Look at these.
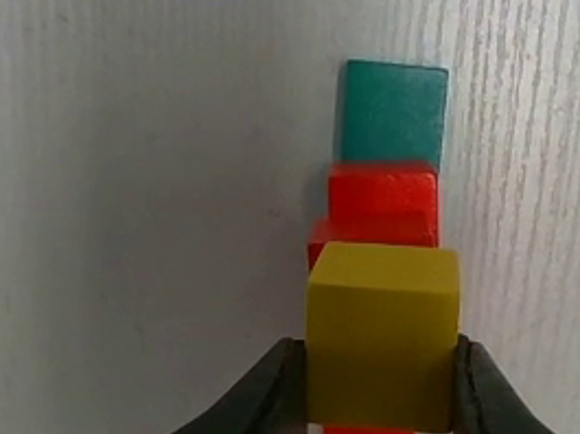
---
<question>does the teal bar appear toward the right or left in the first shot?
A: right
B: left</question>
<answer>A: right</answer>
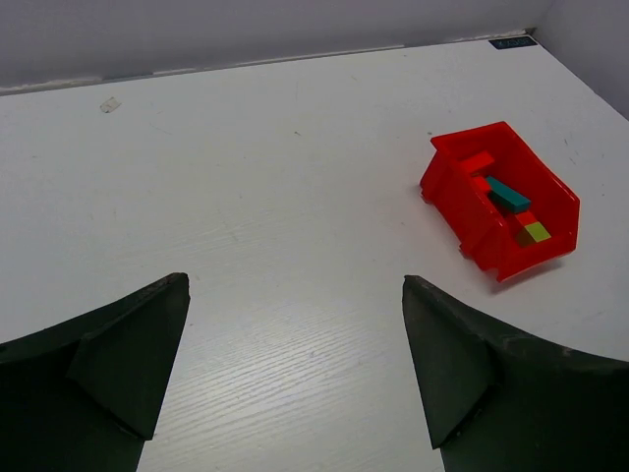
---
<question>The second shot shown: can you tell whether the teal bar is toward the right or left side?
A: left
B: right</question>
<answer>B: right</answer>
